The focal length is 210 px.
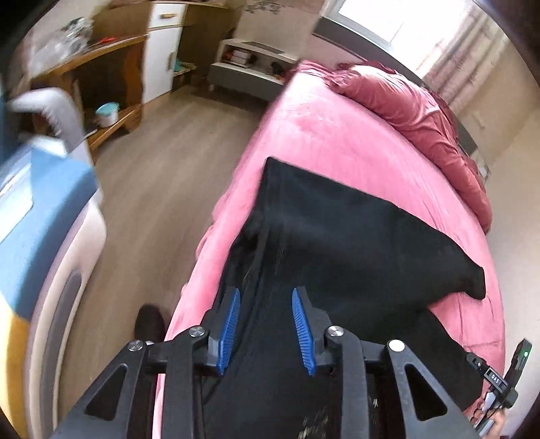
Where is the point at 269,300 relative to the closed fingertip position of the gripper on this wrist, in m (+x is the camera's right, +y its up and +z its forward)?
(0.004, -0.024, 0.054)

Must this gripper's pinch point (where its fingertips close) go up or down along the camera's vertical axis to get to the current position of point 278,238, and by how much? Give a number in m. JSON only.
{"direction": "up", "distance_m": 0.031}

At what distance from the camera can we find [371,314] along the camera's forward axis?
0.204 meters

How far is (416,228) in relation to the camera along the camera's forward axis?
32.9 centimetres

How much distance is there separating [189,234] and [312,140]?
49.3cm

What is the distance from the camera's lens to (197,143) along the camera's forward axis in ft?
2.951

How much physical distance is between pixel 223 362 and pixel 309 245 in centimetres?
17.7

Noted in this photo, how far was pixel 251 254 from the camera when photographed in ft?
0.675

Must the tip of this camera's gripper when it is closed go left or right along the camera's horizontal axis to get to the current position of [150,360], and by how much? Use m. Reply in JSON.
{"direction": "left", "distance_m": 0.041}

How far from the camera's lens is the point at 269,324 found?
0.564ft

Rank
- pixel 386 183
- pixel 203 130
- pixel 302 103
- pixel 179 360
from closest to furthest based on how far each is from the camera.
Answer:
pixel 179 360
pixel 386 183
pixel 302 103
pixel 203 130

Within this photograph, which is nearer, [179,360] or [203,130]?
[179,360]

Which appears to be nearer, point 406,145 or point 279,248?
point 279,248

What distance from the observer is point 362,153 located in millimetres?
420

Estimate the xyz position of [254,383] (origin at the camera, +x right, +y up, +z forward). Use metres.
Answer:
(-0.010, -0.122, 0.141)

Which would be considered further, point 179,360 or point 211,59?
point 211,59

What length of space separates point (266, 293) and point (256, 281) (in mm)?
15

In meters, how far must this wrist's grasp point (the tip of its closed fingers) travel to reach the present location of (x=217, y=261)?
0.082

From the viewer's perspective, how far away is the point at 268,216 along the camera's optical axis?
229 millimetres

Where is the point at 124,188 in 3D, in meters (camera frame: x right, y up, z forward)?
(-0.550, 0.182, 0.661)

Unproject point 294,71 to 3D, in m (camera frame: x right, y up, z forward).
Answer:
(0.151, 0.883, 0.859)

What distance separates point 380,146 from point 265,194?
0.472 meters

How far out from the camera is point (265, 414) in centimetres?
12.9

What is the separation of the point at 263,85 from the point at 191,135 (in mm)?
562

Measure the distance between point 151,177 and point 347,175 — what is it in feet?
2.384

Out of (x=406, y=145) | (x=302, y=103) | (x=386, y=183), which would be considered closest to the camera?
(x=386, y=183)

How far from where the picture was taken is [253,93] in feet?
3.589
